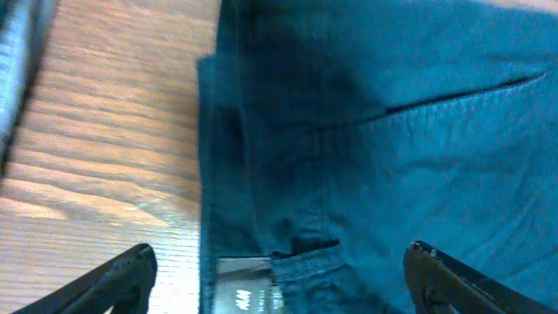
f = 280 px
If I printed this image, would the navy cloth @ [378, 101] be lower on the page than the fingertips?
no
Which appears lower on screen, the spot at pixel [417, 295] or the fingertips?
the spot at pixel [417, 295]
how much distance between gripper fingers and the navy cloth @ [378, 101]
15.3cm
